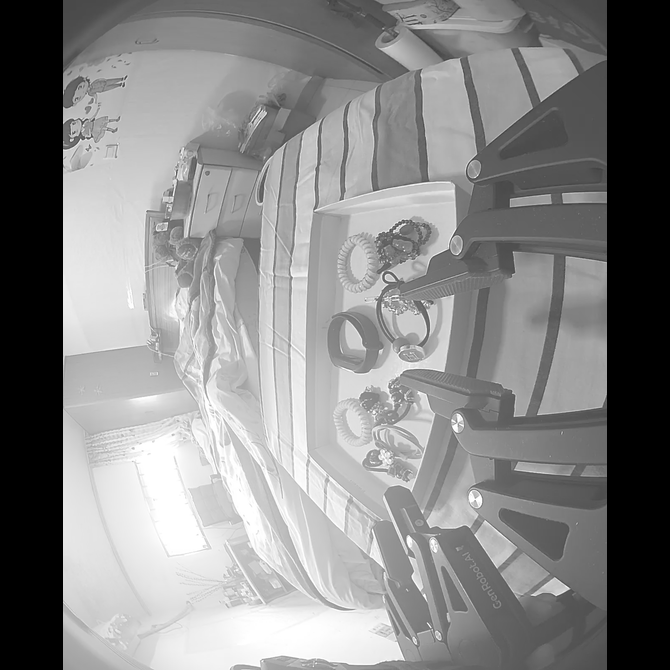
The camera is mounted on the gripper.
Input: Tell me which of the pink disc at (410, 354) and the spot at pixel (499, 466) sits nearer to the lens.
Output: spot at pixel (499, 466)
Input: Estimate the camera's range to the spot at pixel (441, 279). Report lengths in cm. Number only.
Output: 8.7
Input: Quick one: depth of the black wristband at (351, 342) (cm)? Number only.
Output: 25.6
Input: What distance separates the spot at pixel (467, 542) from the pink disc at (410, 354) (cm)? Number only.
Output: 13.7
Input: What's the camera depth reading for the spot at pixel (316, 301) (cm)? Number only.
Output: 25.9
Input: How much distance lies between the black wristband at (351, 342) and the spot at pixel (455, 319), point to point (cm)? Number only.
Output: 12.9
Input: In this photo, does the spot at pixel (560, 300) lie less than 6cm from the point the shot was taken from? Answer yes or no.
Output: No
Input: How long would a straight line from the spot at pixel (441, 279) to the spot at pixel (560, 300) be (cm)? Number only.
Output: 9.4
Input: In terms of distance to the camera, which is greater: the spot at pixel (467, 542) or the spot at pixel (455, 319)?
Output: spot at pixel (455, 319)
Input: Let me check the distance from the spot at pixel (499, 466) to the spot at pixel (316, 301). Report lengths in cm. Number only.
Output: 22.4
